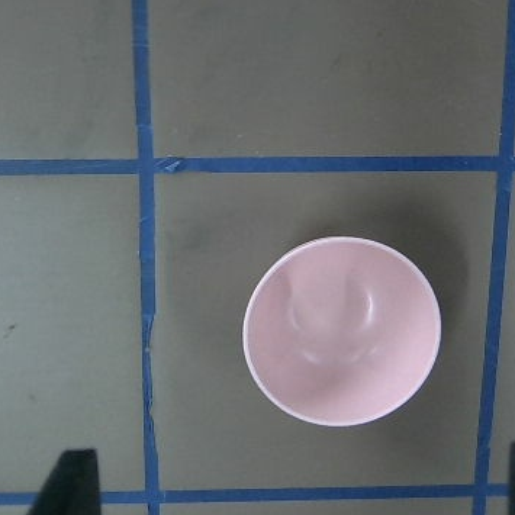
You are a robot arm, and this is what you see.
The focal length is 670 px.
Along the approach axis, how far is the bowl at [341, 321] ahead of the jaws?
roughly 0.296 m
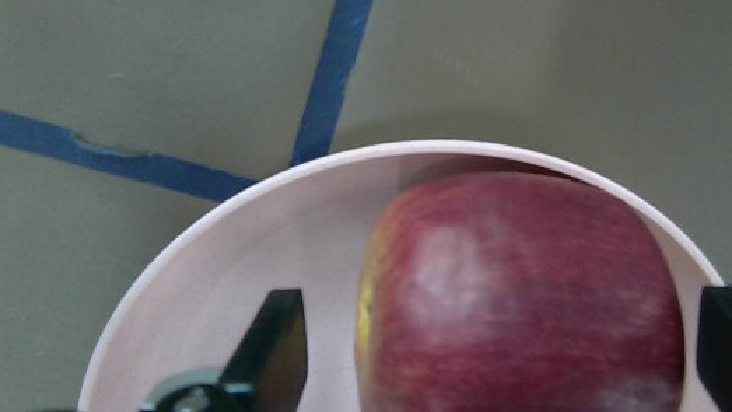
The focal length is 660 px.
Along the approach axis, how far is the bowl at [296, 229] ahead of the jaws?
roughly 0.025 m
